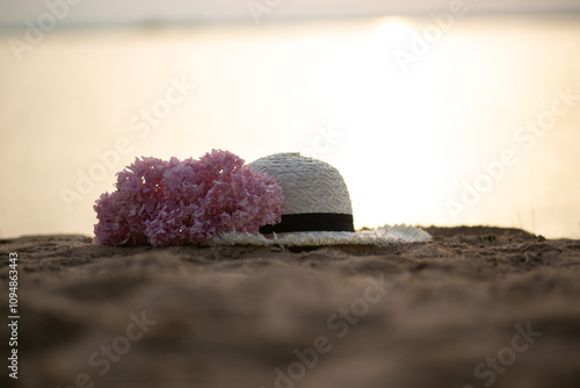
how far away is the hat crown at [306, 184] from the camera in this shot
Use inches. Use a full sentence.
Looking through the camera, the hat crown at [306, 184] is about 49.8 in away.
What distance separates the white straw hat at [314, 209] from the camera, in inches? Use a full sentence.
In camera coordinates, the white straw hat at [314, 209] has a depth of 49.6 in.
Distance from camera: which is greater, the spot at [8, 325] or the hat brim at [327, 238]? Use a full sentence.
Measured from the camera, the farther of the spot at [8, 325] and the hat brim at [327, 238] is the hat brim at [327, 238].
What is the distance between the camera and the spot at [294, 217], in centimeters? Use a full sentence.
The spot at [294, 217] has a depth from the camera of 125.1 cm.
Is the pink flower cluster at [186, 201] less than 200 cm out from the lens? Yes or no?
Yes.
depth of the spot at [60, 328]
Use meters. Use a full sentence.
The estimated depth of the spot at [60, 328] from the camera is 0.770 m.
